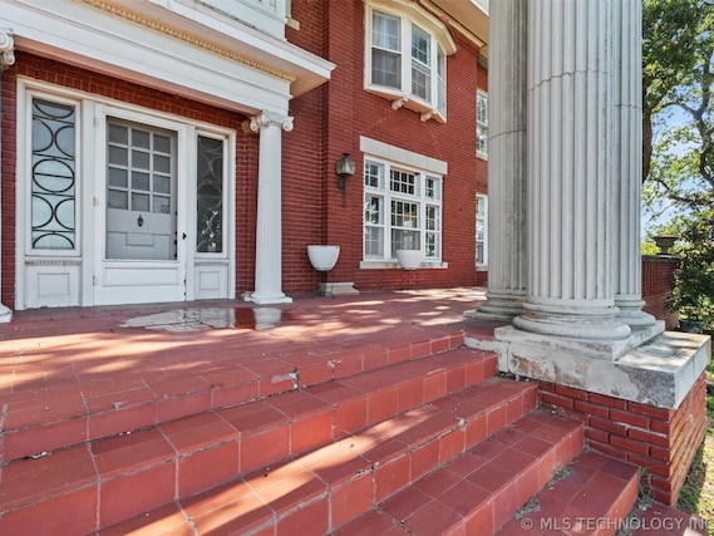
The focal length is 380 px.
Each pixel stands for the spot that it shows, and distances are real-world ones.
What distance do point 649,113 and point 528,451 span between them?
31.7ft

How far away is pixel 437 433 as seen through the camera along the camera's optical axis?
1.84m

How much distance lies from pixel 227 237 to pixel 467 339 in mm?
3919

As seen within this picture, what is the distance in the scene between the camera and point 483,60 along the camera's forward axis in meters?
10.0

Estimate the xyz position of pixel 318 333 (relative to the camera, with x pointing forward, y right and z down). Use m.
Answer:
(3.05, -0.31, 0.53)

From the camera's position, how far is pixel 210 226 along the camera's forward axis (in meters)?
5.45

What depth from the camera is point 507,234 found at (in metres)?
3.36

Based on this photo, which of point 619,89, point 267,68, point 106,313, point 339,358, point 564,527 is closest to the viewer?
point 564,527

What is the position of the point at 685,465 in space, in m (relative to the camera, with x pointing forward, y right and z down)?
(2.44, 2.15, 1.29)

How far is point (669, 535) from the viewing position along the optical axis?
75.1 inches

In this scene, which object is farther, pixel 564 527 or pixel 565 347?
pixel 565 347

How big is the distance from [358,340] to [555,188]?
5.58ft

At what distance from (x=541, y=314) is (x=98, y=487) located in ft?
8.39

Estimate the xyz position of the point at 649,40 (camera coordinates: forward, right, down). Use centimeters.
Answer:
(726, 568, -441)

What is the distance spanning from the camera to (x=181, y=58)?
4.40 meters

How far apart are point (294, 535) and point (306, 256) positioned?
5.20 m

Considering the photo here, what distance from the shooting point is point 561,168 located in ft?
8.12

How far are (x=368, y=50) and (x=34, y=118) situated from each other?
213 inches

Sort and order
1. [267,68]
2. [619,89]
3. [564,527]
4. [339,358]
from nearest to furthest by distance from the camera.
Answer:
[564,527], [339,358], [619,89], [267,68]

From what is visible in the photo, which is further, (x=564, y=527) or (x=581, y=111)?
(x=581, y=111)

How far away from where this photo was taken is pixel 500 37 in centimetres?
340

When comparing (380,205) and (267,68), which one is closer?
(267,68)

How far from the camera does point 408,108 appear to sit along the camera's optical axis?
7961mm
